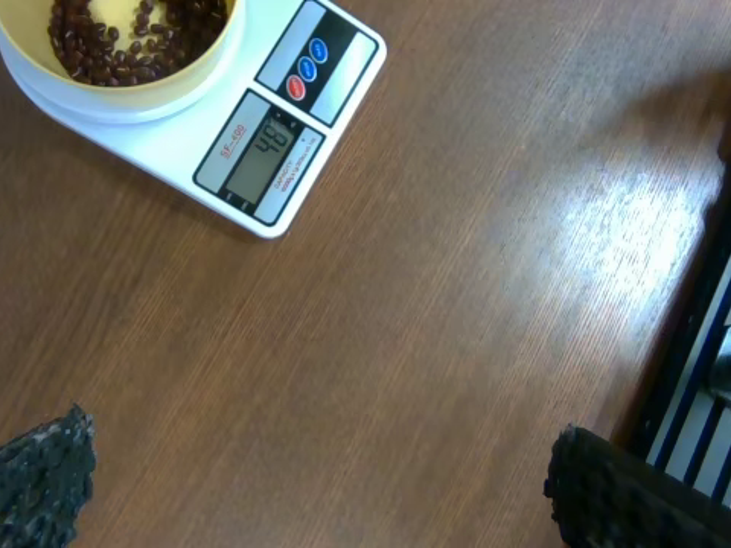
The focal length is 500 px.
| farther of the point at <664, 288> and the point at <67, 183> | The point at <664, 288> |
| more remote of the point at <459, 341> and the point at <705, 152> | The point at <705, 152> |
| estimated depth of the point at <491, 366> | 32.2 cm |
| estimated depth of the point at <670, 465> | 31.8 cm |
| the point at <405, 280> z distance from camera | 32.0 cm |
